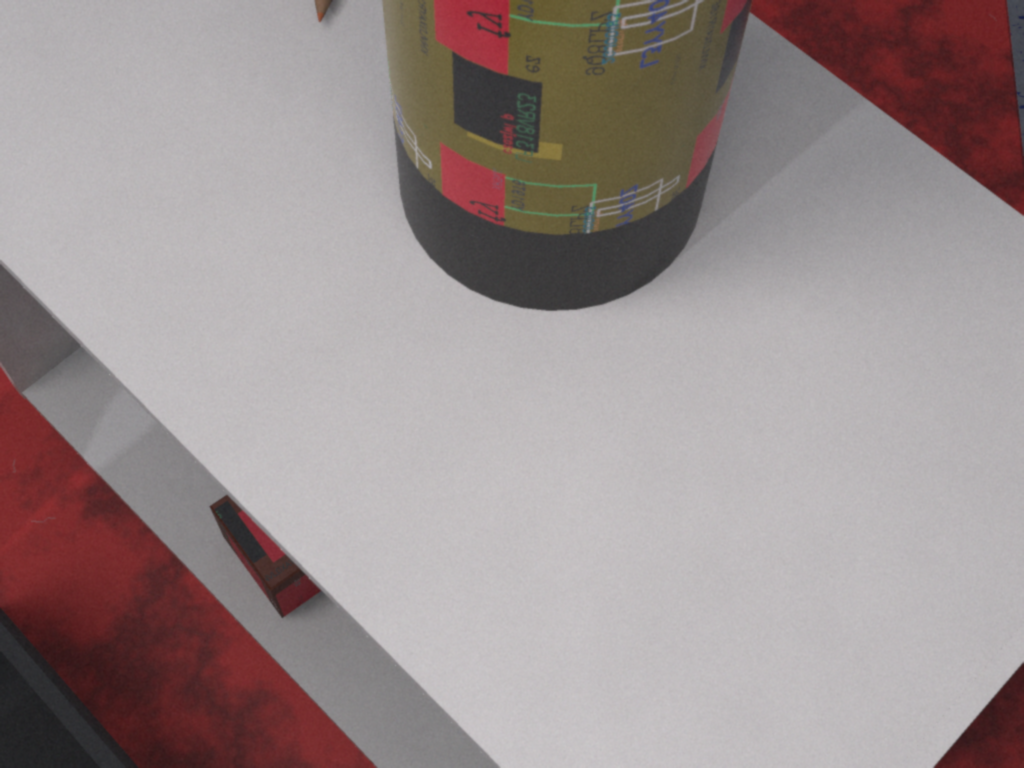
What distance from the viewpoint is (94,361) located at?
649 millimetres

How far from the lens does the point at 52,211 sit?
415mm

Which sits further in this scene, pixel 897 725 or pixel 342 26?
pixel 342 26

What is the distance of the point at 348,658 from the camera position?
592 millimetres

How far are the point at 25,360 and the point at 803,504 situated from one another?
1.242 feet

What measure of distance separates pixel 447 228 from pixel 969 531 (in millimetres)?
157

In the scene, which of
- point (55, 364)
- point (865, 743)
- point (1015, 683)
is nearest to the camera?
point (865, 743)

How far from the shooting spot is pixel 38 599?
60.7 cm

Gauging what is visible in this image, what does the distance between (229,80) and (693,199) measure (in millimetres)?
147

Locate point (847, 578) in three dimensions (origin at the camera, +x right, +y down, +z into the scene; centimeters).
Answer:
(8.5, 4.9, 37.2)

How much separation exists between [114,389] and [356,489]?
0.296 m

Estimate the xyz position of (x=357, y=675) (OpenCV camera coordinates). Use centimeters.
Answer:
(-6.2, 11.7, 58.9)

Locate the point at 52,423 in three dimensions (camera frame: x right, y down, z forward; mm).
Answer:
(-200, 17, 635)

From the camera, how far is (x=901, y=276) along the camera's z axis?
41.1 cm

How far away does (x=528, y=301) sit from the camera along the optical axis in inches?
15.77

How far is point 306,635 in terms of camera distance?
1.955 ft

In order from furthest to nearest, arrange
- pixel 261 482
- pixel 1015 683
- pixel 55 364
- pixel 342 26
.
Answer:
pixel 55 364 → pixel 1015 683 → pixel 342 26 → pixel 261 482

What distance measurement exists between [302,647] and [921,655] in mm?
299

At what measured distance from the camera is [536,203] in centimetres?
35.6

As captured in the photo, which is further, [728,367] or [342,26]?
[342,26]

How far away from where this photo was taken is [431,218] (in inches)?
15.36

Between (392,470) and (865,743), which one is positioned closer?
(865,743)

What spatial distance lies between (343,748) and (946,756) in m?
0.241
